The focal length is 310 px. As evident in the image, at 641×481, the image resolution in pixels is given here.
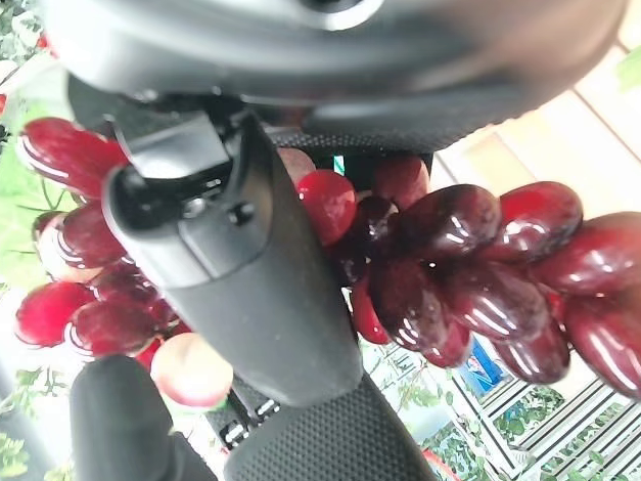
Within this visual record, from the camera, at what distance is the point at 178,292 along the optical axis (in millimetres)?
61

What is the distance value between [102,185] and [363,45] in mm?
88

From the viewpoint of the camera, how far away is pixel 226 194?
0.177 ft

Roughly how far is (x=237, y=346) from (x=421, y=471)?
7.4 centimetres

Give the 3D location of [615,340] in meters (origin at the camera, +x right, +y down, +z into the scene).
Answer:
(0.086, 0.029, 0.088)

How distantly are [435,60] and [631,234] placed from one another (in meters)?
0.09

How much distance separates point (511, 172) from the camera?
442mm

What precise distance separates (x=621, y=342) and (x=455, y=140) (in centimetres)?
7.6

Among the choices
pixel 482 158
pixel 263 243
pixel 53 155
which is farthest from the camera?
pixel 482 158

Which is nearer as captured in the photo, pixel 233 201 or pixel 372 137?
pixel 233 201

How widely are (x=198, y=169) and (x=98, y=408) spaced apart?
0.09 m

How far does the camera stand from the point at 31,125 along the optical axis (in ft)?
0.30

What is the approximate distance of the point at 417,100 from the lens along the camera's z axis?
5.6 cm

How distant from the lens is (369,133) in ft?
0.23

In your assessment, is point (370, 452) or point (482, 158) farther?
point (482, 158)

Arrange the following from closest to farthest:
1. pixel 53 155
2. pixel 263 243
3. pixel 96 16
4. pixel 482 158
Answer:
pixel 96 16 < pixel 263 243 < pixel 53 155 < pixel 482 158

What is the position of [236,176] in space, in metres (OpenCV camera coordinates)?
(-0.015, -0.011, 0.055)

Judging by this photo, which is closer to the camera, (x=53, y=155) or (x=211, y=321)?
(x=211, y=321)

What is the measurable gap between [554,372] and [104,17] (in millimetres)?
126

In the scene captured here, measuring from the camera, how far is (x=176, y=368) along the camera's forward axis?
11.6cm

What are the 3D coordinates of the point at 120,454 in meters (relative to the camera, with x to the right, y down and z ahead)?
(-0.057, 0.061, 0.085)

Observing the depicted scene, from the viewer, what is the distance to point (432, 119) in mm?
63

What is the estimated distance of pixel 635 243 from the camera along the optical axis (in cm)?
9.3
